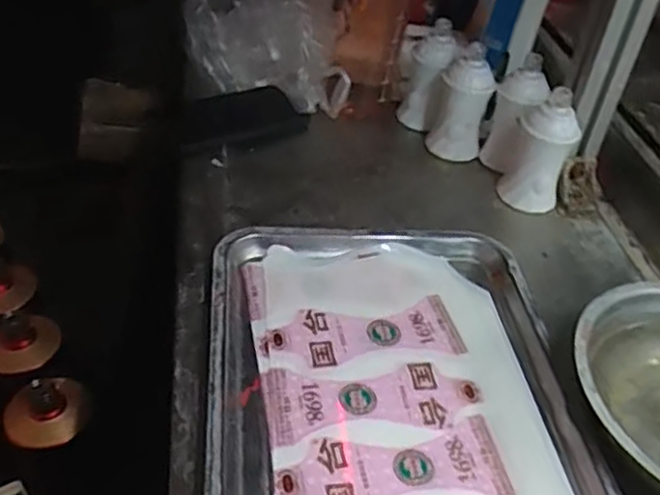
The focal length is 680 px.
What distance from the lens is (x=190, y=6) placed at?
75.3cm

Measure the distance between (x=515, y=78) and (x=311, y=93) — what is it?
0.217 metres

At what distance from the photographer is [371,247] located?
0.588 m

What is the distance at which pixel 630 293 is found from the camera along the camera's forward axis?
523mm

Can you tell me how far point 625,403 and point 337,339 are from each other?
0.715ft

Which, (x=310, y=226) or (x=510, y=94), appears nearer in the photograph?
(x=310, y=226)

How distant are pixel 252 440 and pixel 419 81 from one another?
466 mm

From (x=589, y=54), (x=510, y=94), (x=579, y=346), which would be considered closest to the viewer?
(x=579, y=346)

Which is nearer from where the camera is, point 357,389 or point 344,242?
point 357,389

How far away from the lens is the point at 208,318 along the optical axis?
0.498 m

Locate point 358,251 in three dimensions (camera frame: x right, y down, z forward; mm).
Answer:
(25, 4, 586)

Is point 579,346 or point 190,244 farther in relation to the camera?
point 190,244

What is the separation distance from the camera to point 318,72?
73.7cm

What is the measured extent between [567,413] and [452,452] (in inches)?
3.43

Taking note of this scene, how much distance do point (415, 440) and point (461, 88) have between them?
1.260 ft

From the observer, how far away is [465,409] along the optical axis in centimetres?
47.8

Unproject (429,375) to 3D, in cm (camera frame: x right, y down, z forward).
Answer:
(7.3, 9.4, 49.8)

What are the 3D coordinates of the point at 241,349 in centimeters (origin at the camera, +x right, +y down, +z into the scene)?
(-6.4, 7.4, 49.0)

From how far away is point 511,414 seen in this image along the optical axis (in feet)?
1.565

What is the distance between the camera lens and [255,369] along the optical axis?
0.486 m

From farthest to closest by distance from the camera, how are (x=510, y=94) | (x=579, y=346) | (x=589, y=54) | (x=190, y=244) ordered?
(x=510, y=94) > (x=589, y=54) > (x=190, y=244) > (x=579, y=346)

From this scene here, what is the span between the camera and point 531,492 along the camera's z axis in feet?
1.414

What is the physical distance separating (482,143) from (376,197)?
7.44 inches
